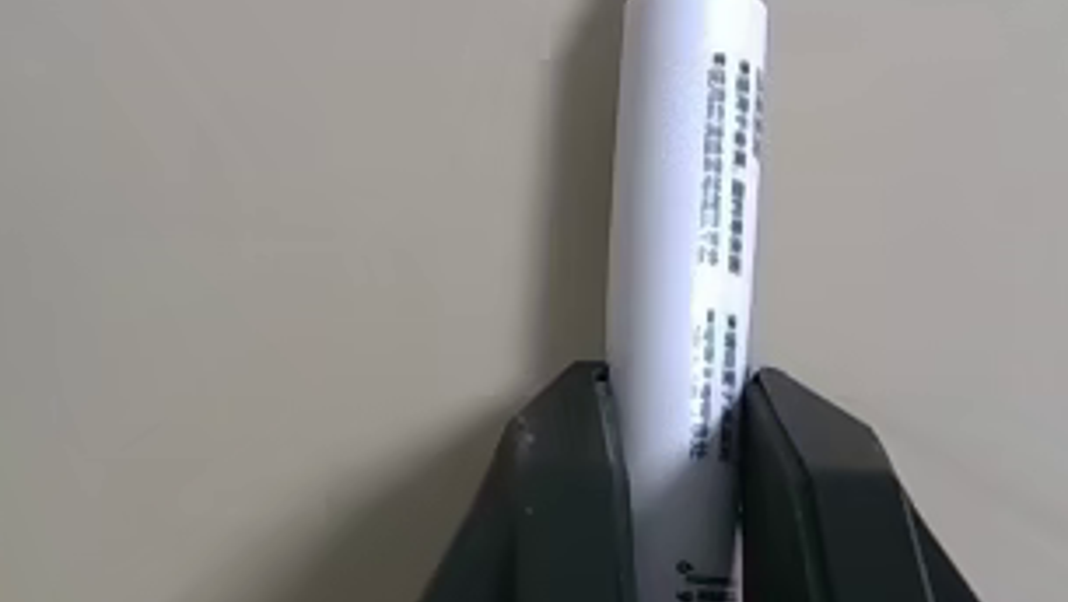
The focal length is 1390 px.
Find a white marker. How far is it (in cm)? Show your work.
Position in the image: (695, 57)
Edge pixels: (618, 401), (737, 406)
Apparent size = sqrt((737 - 618)^2 + (406 - 401)^2) = 119 px
Actual size: about 1.0 cm
Depth = focal length * actual size / apparent size = 1390 * 1.0 / 119 = 11.7 cm
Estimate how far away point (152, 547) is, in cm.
13.4
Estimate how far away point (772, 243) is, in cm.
13.8
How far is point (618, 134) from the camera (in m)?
0.131
